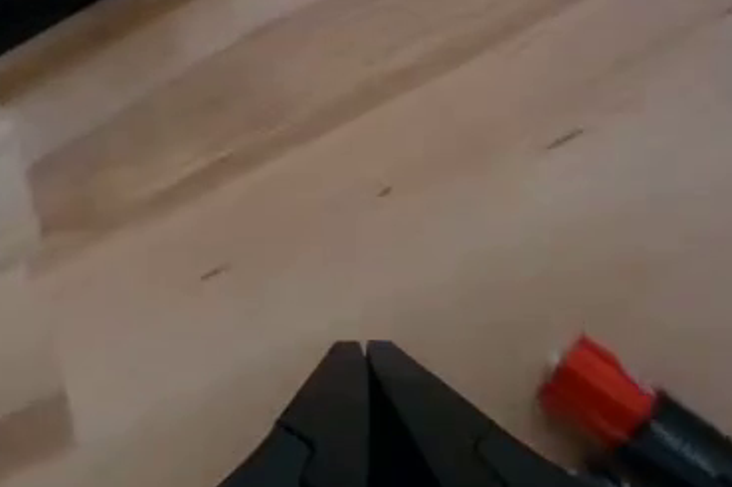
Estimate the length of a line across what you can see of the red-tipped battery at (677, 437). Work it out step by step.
Physical size ≈ 1.3 cm
Opposite edges: (648, 480), (695, 413)
Size in the image = √((695 - 648)² + (480 - 413)²) = 82 px
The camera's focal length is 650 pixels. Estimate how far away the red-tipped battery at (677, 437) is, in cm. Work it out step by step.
Distance from the camera = focal length × physical size / size in the image = 650 × 1.3 / 82 = 10.3 cm
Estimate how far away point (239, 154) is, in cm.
15.3
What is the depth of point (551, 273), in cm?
12.8
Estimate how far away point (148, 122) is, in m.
0.16
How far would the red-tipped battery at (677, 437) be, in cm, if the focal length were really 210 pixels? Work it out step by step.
Distance from the camera = focal length × physical size / size in the image = 210 × 1.3 / 82 = 3.3 cm
